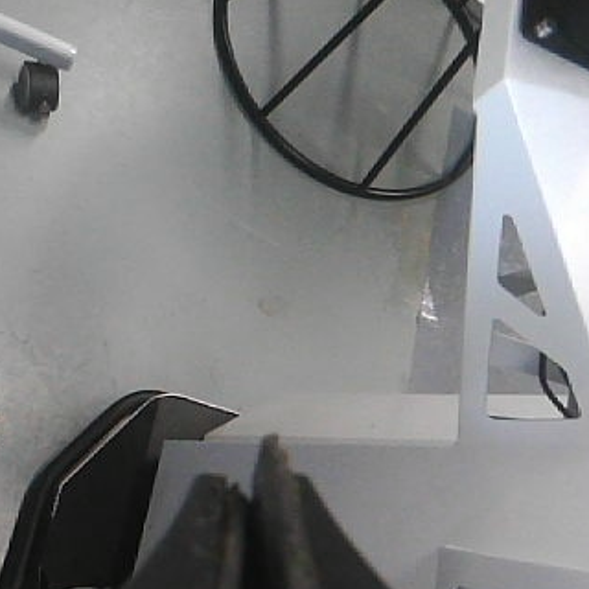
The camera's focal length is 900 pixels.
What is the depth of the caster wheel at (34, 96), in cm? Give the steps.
Actual size ≈ 6.4 cm
Edge pixels: (34, 63), (34, 116)
Apparent size = 116 − 63 = 53 px
Distance from the camera = focal length × actual size / apparent size = 900 × 6.4 / 53 = 108.7 cm
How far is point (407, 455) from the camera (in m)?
0.617
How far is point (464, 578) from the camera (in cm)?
50.9
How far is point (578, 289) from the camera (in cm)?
45.1
